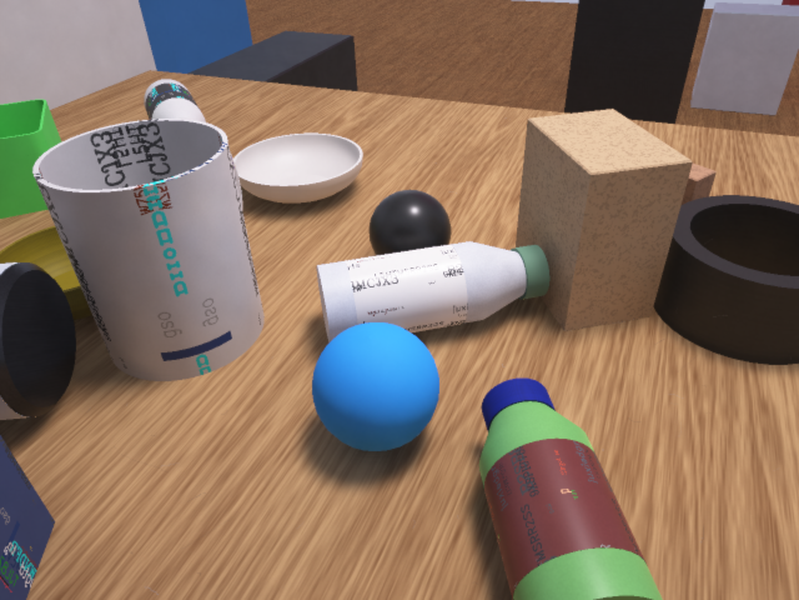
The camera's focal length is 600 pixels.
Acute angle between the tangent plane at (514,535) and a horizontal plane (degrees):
60
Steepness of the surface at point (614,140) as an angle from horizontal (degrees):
0
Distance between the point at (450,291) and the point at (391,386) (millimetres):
90
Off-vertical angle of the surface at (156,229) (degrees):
0
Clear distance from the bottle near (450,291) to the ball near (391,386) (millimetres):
23
